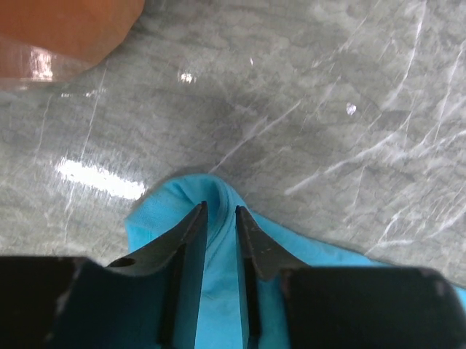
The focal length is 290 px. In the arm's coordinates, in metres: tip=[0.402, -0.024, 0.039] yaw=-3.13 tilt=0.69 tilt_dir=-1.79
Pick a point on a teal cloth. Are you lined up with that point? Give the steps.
Teal cloth: pixel (164, 209)
Where the gripper would land if it went straight down: (216, 201)
Error right in the image ≈ -0.030 m
Error up in the image ≈ -0.004 m
Image right, in the arm's axes = (cos(yaw), sin(yaw)) = (cos(-3.13), sin(-3.13)) = (-1.000, -0.012)
Image up, in the arm's axes = (-sin(yaw), cos(yaw)) = (0.012, -1.000)
Move = error right × image right + error up × image up = -0.030 × (-1.000, -0.012) + (-0.004) × (0.012, -1.000) = (0.030, 0.004) m
New position = tip + move = (0.402, -0.024) + (0.030, 0.004) = (0.432, -0.020) m
Distance to move = √(0.030² + 0.004²) = 0.030 m
Lined up (within 0.02 m)? 0.030 ≥ 0.02, so no
